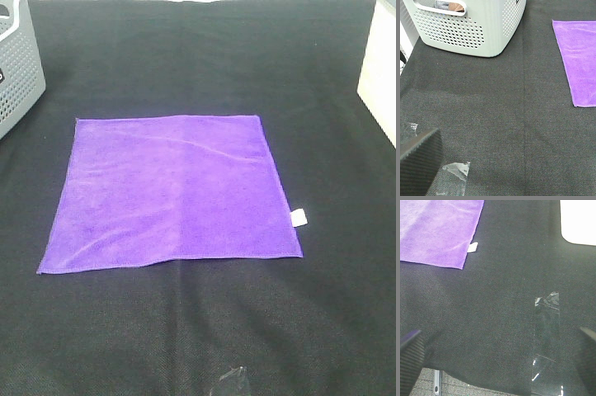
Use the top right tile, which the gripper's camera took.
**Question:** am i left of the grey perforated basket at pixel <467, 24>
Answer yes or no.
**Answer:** no

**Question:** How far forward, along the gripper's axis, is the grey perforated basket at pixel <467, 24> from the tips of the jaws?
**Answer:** 37.7 centimetres

